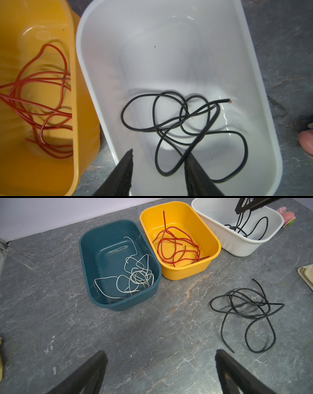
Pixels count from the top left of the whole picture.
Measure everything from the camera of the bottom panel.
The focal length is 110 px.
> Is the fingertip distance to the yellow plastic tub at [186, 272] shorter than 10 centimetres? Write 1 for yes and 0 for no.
0
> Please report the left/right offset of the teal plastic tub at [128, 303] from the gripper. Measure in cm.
6.1 centimetres to the left
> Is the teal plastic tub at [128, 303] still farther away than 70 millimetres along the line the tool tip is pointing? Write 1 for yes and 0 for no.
1
